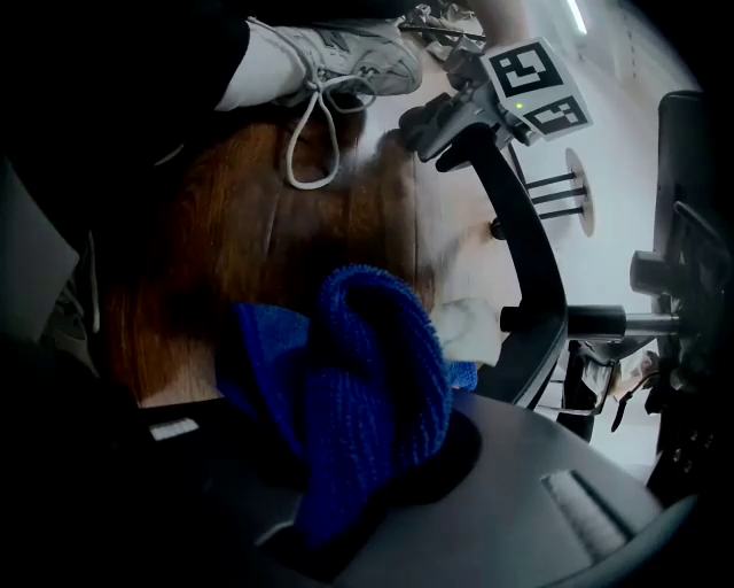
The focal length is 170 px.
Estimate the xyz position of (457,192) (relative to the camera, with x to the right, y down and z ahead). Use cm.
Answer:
(19.1, -20.1, 30.9)

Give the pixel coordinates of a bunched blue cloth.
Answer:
(367, 392)

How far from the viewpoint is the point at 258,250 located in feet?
0.383

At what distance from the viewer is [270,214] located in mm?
121

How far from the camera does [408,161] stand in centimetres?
22.3

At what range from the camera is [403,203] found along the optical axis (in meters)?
0.209

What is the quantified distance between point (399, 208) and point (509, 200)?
13.4cm

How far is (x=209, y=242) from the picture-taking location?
0.315 ft

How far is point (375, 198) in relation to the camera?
183 mm

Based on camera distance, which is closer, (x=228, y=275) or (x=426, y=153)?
(x=228, y=275)

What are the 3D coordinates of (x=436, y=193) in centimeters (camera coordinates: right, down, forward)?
(12.1, -16.2, 26.0)

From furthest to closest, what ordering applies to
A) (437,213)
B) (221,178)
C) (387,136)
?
(437,213) > (387,136) > (221,178)

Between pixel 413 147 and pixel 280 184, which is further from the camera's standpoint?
pixel 413 147

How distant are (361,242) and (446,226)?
0.601 ft

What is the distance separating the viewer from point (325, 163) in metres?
0.147

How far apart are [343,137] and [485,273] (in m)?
0.410

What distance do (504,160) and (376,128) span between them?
170 millimetres

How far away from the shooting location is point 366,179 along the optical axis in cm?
17.6
